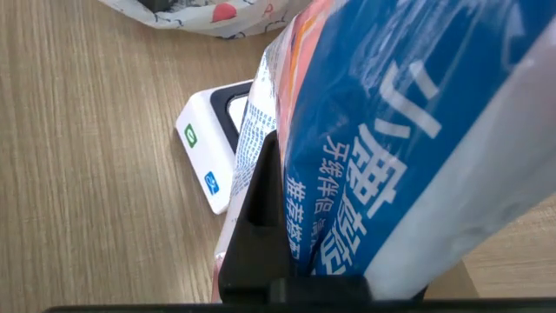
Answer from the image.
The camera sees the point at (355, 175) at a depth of 58 millimeters.
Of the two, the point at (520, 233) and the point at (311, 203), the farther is the point at (520, 233).
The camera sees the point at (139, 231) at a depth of 204 millimeters.
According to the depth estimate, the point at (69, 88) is 221 millimeters from the camera.
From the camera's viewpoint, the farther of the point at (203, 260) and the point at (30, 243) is the point at (203, 260).
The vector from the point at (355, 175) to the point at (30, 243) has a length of 209 millimeters.
